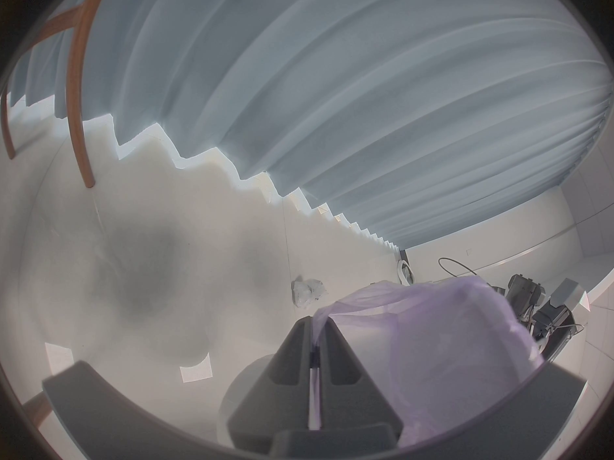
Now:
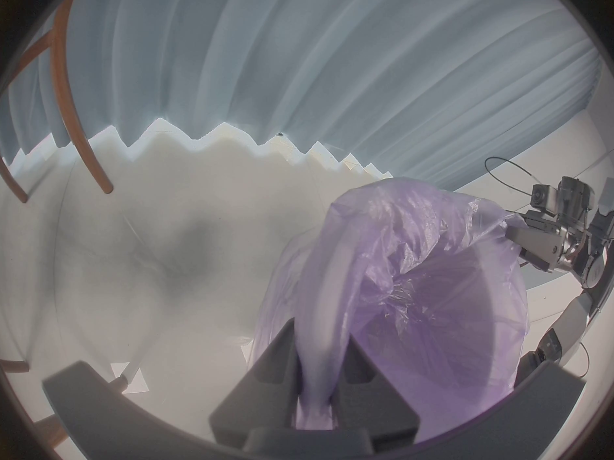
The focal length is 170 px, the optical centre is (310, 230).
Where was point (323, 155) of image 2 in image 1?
[299, 200]
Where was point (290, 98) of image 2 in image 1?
[282, 146]
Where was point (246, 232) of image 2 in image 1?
[211, 261]
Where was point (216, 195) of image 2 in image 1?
[191, 219]
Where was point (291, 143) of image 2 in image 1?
[272, 184]
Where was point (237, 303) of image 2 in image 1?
[190, 328]
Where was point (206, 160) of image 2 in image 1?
[190, 181]
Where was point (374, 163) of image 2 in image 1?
[344, 213]
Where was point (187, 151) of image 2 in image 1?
[174, 166]
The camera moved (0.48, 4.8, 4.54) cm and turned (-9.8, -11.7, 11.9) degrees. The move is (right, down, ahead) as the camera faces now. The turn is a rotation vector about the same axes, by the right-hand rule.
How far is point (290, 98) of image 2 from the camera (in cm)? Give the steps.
Match in image 1: (282, 146)
Lens distortion: too large to triangulate
Depth ≈ 38.7 cm
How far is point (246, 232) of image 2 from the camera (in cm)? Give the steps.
Match in image 1: (211, 261)
Lens distortion: too large to triangulate
Depth ≈ 41.6 cm
